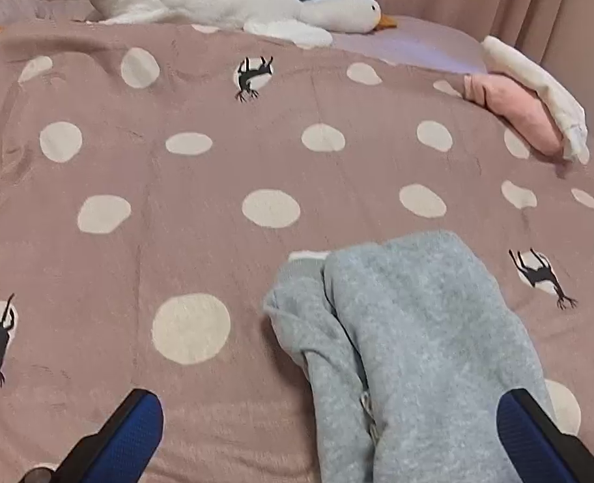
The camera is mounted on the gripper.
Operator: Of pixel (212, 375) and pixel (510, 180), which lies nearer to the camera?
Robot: Between pixel (212, 375) and pixel (510, 180), the lens is nearest to pixel (212, 375).
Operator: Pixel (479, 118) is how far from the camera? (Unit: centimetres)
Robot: Looking through the camera, pixel (479, 118) is about 68 cm away.
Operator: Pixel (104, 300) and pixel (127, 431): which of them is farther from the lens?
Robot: Between pixel (104, 300) and pixel (127, 431), the greater distance from the camera belongs to pixel (104, 300).
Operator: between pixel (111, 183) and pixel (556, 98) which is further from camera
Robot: For pixel (111, 183) versus pixel (556, 98), the deeper object is pixel (556, 98).
